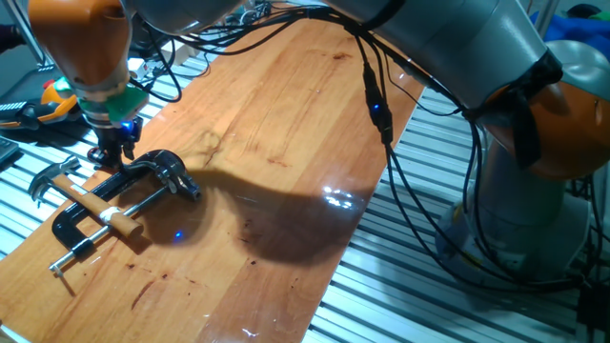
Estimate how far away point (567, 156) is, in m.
0.49
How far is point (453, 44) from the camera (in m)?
0.49
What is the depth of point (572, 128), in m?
0.48
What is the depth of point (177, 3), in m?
0.53
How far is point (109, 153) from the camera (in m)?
0.89
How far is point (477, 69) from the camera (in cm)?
49.7
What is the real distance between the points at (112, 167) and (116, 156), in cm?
4.6
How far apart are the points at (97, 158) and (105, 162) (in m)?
0.03
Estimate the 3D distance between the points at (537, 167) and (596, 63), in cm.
13.4
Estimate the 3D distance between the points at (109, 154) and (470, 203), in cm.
70.7
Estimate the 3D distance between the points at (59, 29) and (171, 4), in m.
0.18
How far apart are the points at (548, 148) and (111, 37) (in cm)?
59.2
